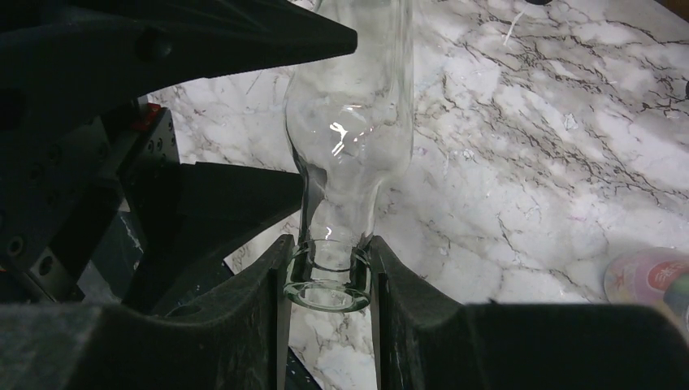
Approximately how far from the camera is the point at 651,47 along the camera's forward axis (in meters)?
0.22

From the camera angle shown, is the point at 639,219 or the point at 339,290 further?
the point at 639,219

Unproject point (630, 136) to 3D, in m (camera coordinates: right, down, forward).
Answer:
(0.184, -0.039, 0.226)

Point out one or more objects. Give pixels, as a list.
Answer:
- clear wine bottle [349,138]

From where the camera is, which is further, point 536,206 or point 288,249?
point 536,206

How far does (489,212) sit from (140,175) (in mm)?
217

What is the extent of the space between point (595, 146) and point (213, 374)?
26.4 centimetres

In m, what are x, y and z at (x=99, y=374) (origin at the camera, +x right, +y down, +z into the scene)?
(-0.025, 0.018, 0.035)

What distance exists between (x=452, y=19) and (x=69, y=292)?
285 mm

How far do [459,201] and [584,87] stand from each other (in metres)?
0.11

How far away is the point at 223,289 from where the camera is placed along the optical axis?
8.8 cm

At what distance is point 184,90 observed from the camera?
348 millimetres

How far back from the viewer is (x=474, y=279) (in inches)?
10.00

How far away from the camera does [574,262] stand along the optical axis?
0.23m

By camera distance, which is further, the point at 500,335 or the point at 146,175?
the point at 146,175

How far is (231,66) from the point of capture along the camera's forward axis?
0.342 ft

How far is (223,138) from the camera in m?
0.33

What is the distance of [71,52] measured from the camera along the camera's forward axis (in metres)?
0.07
